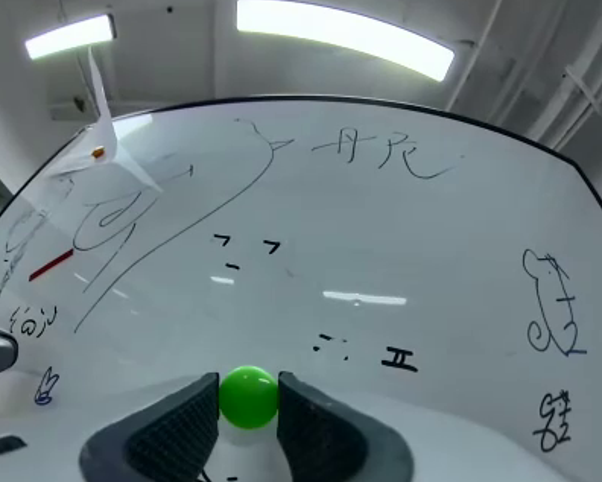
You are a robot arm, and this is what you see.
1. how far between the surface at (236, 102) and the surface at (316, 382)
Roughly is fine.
460 mm
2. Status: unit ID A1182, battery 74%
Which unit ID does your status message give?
The status message gives the unit ID as A1182.
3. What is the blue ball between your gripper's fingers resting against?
The ball between my fingers is green, not blue.
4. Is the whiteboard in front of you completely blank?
No, it has black writing and drawings on it.
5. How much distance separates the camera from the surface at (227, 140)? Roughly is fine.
300 mm
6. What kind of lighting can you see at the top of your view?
Bright white light fixtures are lit on the ceiling.
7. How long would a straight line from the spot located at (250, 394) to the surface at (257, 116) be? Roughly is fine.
375 mm
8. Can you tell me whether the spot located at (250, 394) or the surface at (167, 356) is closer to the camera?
the spot located at (250, 394)
